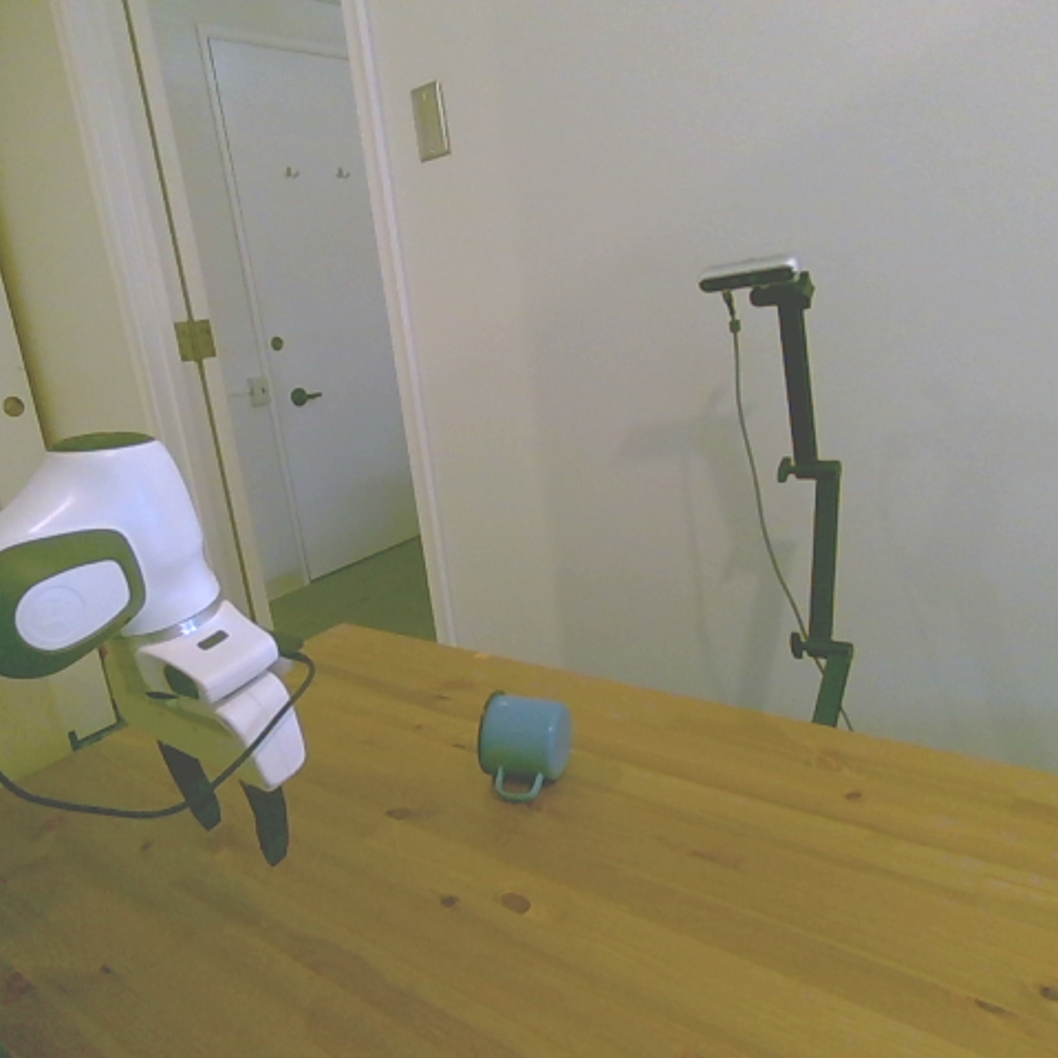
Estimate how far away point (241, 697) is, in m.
0.595
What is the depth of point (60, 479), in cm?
55.0
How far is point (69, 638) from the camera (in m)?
0.525
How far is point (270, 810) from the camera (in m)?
0.661
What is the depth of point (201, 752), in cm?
65.5
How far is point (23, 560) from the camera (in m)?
0.508
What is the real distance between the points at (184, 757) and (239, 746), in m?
0.126
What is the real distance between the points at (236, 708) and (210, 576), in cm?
10.0
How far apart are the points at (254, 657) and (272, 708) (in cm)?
3.8
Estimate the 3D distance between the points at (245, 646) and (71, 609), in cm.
12.1
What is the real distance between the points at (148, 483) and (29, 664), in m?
0.134
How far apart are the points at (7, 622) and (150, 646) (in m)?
0.111
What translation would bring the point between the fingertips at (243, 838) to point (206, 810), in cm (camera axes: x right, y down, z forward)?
-3.6, -1.9, 1.6
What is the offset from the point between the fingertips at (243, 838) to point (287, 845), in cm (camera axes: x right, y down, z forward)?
4.2, -0.4, -2.7
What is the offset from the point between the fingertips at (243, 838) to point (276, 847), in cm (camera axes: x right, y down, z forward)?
3.6, -0.6, -3.7
